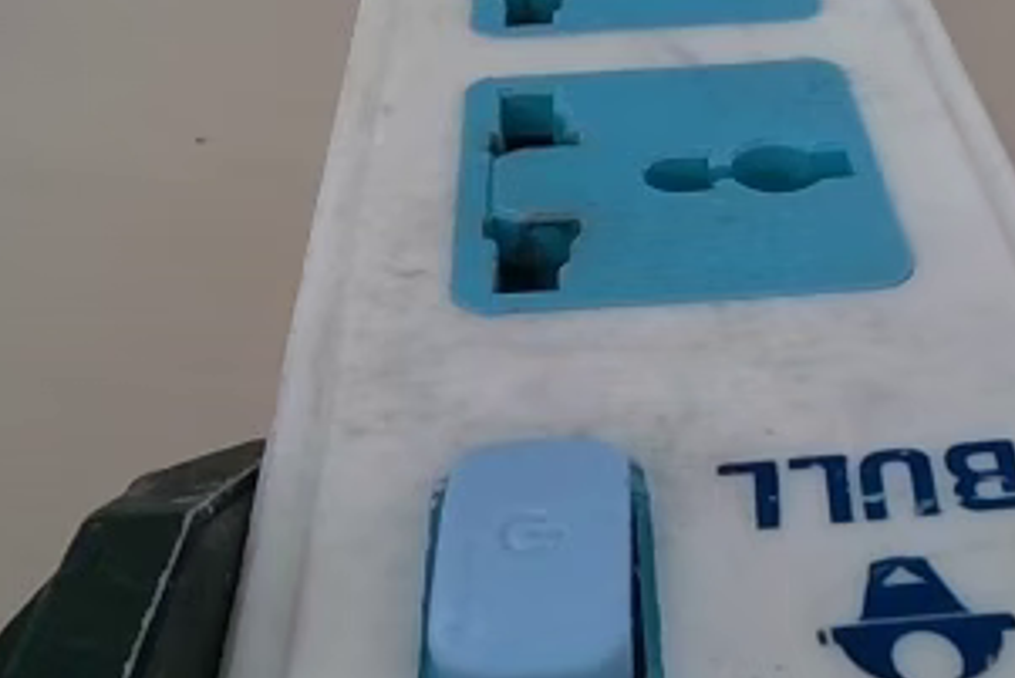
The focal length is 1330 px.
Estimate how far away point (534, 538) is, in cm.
7.1
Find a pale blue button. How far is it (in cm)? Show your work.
Position in the image: (527, 588)
Edges: (429, 583), (632, 583)
Size in pixels = 632 - 429 = 203 px
Actual size ≈ 1.1 cm
Distance from the camera = focal length × actual size / size in pixels = 1330 × 1.1 / 203 = 7.2 cm
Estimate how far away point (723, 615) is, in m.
0.072
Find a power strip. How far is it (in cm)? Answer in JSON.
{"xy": [740, 662], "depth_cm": 7.0}
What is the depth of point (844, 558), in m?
0.074
